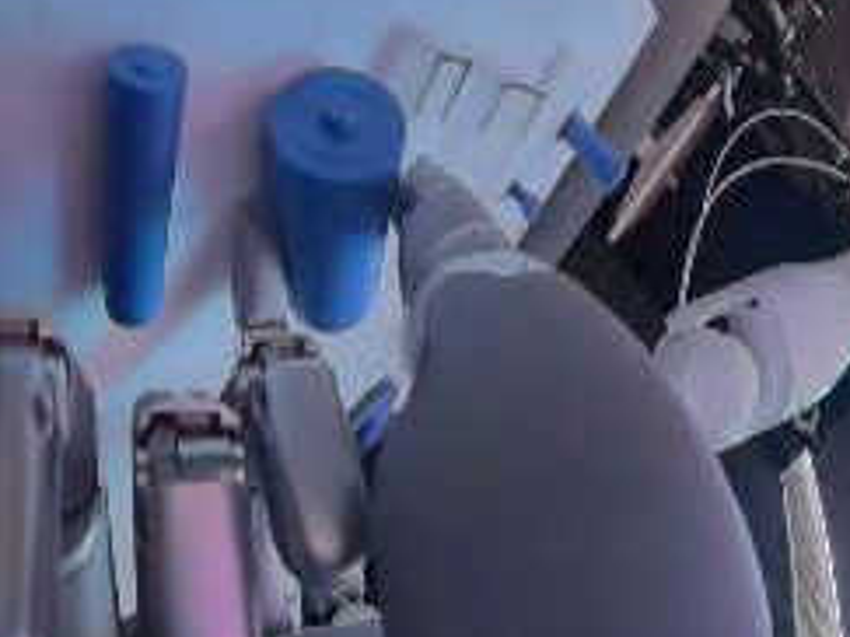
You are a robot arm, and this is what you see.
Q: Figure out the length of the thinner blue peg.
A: 4.8 centimetres
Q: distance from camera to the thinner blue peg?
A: 7.6 centimetres
